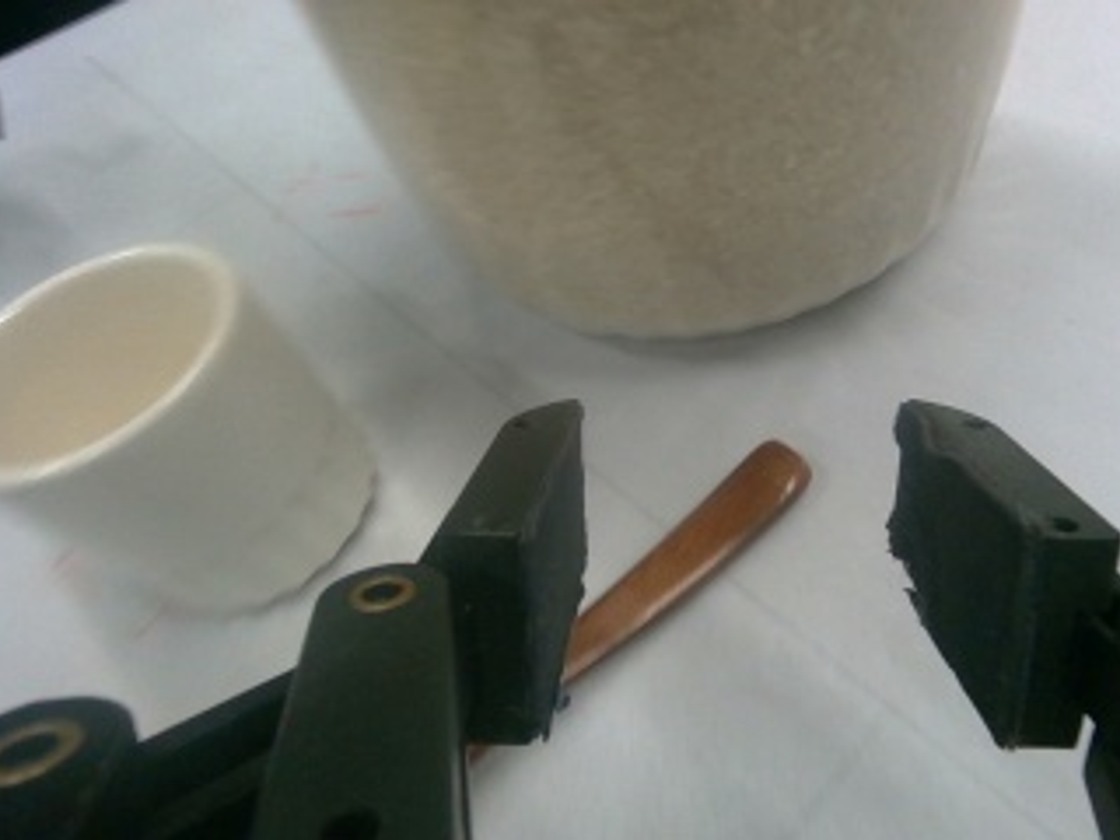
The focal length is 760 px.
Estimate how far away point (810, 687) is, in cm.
15.8
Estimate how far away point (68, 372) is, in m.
0.173
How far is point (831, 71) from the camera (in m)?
0.140
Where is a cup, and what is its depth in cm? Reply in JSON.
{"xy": [141, 421], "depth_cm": 13.8}
